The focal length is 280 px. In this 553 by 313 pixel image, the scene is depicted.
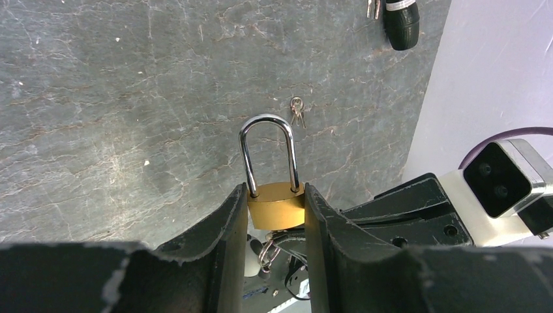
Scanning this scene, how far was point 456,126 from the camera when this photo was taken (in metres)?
0.597

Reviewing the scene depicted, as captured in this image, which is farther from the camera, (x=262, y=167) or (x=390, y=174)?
(x=390, y=174)

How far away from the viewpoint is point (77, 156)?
202 mm

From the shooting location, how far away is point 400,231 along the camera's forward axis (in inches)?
7.41

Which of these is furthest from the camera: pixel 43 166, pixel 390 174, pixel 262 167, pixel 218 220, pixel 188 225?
pixel 390 174

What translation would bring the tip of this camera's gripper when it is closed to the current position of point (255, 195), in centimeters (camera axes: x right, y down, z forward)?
(-1.2, 0.2, 0.4)

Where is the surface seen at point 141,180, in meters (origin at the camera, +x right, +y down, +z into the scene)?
(-0.119, 0.020, 0.238)

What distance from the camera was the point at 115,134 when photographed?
21.5cm

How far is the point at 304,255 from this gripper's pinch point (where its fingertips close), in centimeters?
6.6

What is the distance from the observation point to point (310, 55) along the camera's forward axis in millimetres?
331

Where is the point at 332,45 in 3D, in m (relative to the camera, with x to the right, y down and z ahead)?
(0.065, -0.140, 0.353)

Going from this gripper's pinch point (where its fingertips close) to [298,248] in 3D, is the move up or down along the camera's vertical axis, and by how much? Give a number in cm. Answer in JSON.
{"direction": "down", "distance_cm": 4.0}

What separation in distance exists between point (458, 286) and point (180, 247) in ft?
0.204

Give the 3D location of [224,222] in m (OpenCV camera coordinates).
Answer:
(-0.019, 0.022, 0.095)

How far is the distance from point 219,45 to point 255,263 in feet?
0.608

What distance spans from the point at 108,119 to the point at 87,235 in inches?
3.74

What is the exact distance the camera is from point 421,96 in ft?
1.910

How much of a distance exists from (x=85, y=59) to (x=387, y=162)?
1.680 ft

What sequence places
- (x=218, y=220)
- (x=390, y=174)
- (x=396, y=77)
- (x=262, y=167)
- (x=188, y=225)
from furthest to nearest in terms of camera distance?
(x=390, y=174) → (x=396, y=77) → (x=262, y=167) → (x=188, y=225) → (x=218, y=220)

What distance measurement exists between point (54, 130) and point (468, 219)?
291 mm

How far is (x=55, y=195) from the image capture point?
0.200 metres

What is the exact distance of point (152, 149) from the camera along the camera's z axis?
9.35 inches

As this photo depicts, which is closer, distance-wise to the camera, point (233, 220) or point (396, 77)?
point (233, 220)

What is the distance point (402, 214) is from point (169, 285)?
182 mm

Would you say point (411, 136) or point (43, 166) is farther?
point (411, 136)

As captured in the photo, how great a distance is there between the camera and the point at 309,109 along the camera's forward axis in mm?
357

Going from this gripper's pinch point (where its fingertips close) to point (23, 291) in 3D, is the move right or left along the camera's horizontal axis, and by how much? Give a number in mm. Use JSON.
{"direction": "left", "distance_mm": 26}
